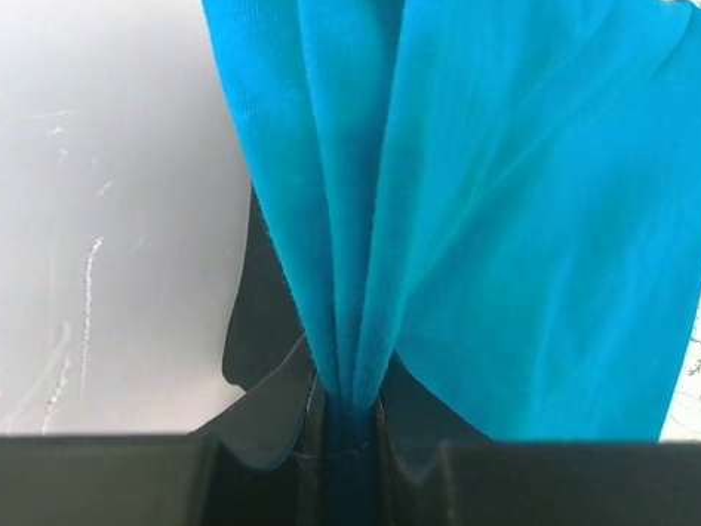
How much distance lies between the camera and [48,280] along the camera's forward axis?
28.9cm

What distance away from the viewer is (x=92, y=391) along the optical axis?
320mm

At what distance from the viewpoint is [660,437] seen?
0.255m

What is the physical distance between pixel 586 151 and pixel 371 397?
0.483 feet

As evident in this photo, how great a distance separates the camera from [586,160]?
0.210 m

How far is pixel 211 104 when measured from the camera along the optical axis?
0.359 meters

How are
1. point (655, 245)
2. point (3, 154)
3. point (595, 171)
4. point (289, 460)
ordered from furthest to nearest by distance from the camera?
point (3, 154)
point (655, 245)
point (595, 171)
point (289, 460)

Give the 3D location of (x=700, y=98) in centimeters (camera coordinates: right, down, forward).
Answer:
(14.3, -6.7, 23.5)

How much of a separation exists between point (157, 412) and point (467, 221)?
0.867 ft

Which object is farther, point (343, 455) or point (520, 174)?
point (520, 174)

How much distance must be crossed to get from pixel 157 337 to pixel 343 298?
273 millimetres

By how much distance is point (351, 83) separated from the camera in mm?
113

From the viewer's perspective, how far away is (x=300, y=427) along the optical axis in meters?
0.081

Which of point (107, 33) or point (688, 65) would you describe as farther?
point (107, 33)

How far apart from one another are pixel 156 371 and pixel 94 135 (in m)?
0.145

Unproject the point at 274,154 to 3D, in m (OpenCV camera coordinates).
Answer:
(-0.015, -0.021, 0.113)

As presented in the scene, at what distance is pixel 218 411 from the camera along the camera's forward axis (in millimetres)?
407

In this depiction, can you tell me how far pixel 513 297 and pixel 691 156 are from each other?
0.109 m

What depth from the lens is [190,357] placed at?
378mm

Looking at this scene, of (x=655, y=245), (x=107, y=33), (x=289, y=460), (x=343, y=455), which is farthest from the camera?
(x=107, y=33)

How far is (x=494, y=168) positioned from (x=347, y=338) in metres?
0.094

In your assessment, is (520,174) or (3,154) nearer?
(520,174)

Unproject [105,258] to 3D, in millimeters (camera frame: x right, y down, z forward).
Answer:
(-132, -2, 314)
